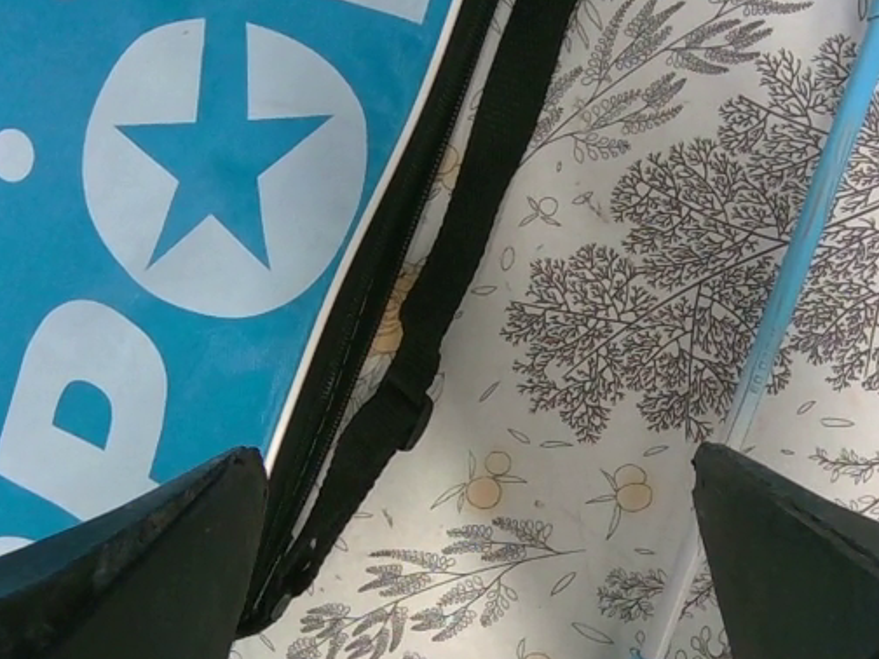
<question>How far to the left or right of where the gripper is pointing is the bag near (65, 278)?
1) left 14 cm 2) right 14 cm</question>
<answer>1</answer>
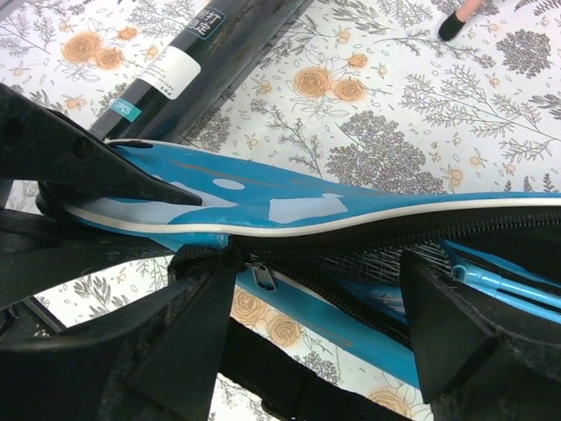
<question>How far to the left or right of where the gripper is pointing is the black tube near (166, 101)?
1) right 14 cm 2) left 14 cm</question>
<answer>2</answer>
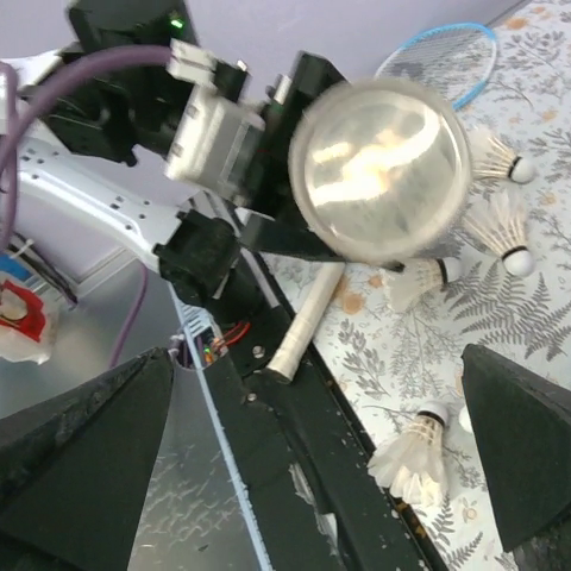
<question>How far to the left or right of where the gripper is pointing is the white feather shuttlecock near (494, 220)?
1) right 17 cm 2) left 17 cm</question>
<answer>1</answer>
